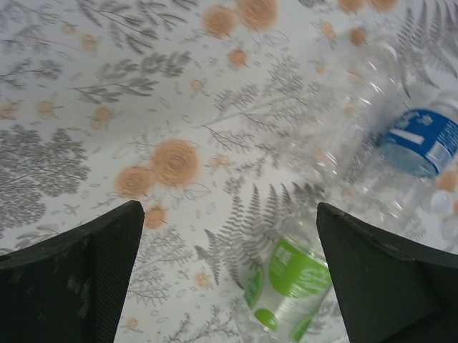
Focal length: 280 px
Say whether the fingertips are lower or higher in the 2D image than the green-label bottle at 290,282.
higher

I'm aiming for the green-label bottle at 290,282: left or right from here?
right

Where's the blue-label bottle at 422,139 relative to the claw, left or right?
right

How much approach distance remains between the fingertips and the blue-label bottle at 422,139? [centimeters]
11.5 centimeters

